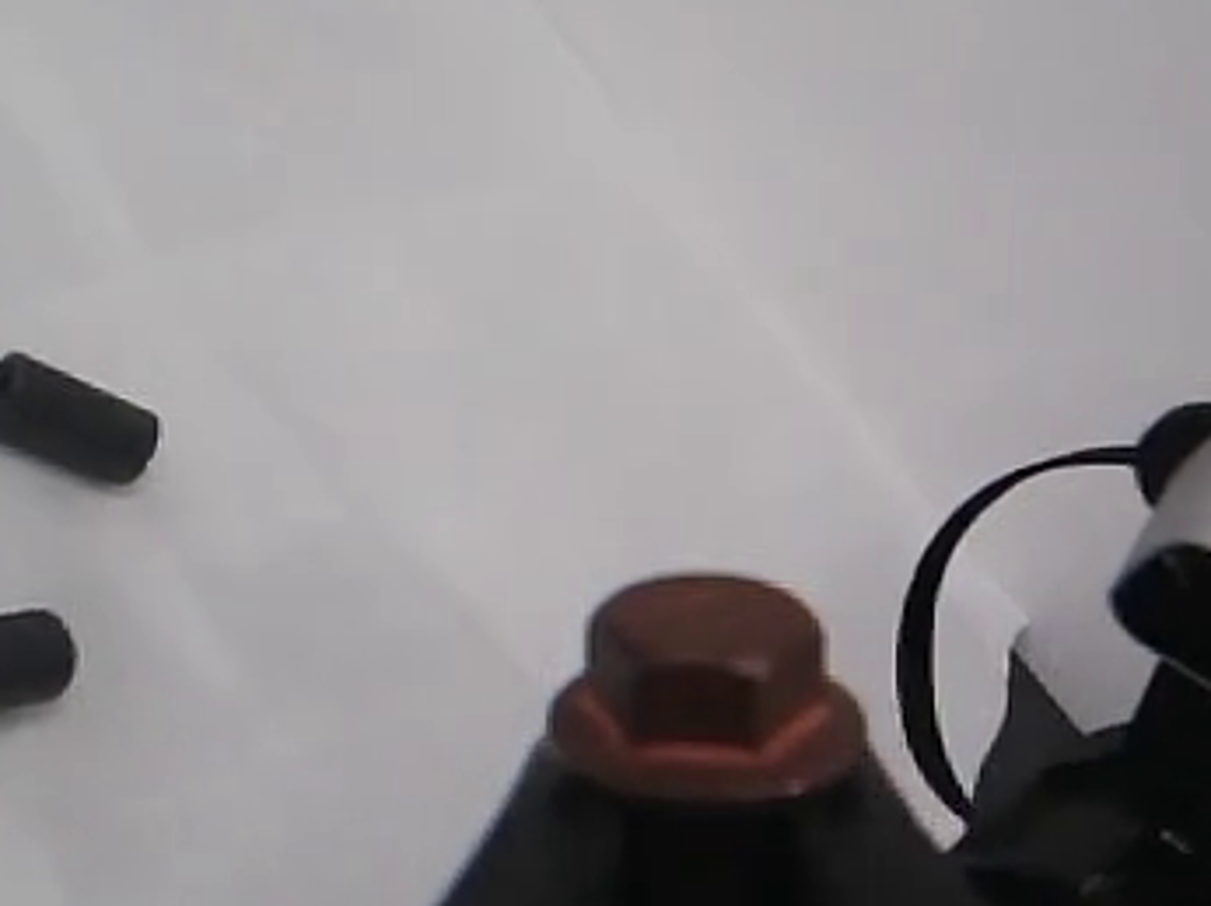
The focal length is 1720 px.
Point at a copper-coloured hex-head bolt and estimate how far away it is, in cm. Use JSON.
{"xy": [705, 697], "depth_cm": 10.4}
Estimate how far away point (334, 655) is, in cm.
39.4
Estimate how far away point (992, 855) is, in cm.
21.8
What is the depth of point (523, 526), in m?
0.490
